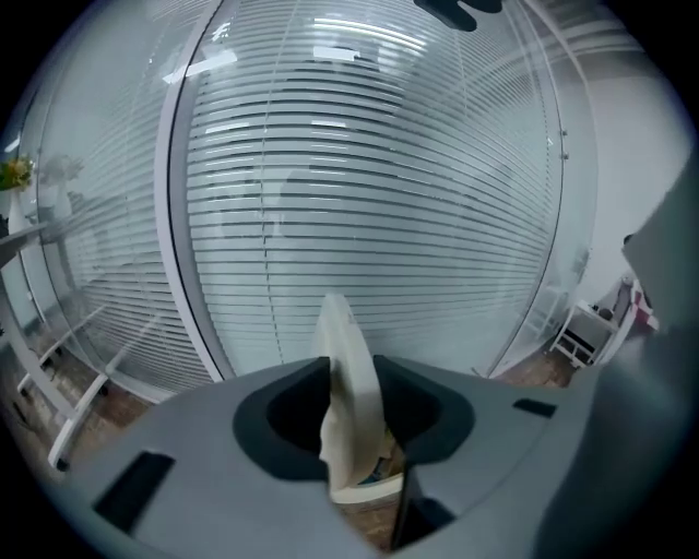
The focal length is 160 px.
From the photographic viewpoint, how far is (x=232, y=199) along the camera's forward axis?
0.717ft

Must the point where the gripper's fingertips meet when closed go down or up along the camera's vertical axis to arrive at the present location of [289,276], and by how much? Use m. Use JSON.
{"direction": "up", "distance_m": 0.057}

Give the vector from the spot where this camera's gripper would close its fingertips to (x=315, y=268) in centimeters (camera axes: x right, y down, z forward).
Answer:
(-7.1, -7.3, 18.1)

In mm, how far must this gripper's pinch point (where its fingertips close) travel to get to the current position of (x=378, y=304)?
241

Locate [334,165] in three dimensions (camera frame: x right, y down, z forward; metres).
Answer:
(-0.024, -0.180, 0.231)

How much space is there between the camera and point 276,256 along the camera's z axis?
269 millimetres

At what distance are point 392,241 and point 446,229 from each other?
0.416ft

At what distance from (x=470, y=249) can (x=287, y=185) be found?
16.03 inches

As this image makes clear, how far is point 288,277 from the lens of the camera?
11.34 inches

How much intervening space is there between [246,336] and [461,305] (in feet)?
1.794

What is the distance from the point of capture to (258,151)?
19.9 centimetres

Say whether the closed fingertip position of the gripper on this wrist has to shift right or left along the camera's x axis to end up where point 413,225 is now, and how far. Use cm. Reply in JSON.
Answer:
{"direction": "right", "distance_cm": 11.2}

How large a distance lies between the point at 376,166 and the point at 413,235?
143 mm

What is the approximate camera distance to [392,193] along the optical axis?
26.4 cm

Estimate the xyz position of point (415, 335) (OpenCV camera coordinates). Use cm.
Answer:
(17.4, 15.2, 41.0)

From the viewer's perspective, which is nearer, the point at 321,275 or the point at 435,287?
the point at 321,275

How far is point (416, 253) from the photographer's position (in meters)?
0.318

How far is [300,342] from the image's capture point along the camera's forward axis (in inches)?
13.71

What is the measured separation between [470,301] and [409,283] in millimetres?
233

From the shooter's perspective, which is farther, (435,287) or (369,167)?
(435,287)

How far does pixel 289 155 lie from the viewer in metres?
0.212

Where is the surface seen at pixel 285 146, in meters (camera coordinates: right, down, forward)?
(-0.100, -0.204, 0.205)

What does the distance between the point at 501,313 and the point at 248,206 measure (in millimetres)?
805

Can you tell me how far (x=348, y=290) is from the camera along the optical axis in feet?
1.052
